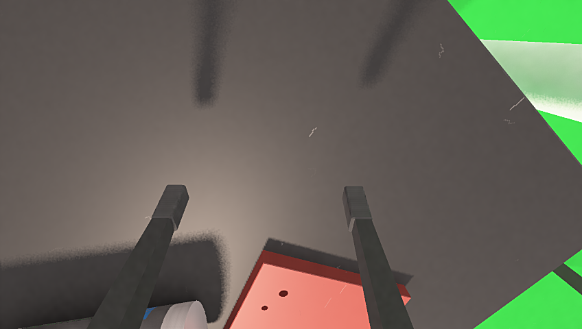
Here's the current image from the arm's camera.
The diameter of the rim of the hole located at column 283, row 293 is 0.3 inches.
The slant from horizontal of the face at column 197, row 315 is 90 deg.
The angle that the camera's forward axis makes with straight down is 27 deg.
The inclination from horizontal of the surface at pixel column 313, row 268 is 90 deg.
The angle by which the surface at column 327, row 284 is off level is 0 deg.
